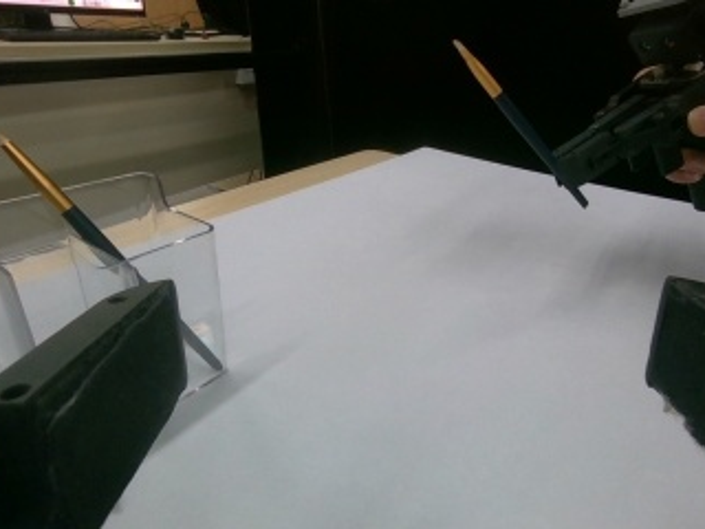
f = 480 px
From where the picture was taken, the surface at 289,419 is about 24cm away.
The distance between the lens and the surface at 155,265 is 21cm.
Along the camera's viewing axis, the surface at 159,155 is 170cm out.
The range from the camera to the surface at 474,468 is 21cm.
